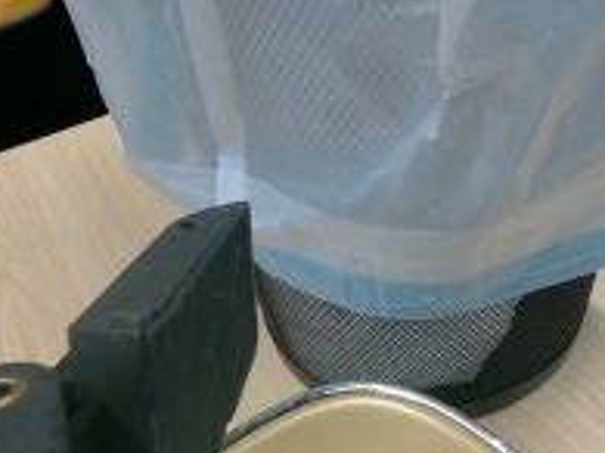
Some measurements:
### Determine the distance from pixel 240,100 to pixel 181,265. In centimetres, please. Round it. Tell me briefly.
My estimate is 14 cm.

### Now find how far pixel 429,66 is from pixel 128,386. In centimetres, please. Round it. Tell me briefly.
13 cm

### Quick one: depth of pixel 181,265? In centimetres, please. Round it. Tell me briefly.
Somewhere near 8 cm.

### Could you estimate how far pixel 370,169 is from the camera? In centimetres, please. Round it. Tell me briefly.
Roughly 20 cm from the viewpoint.

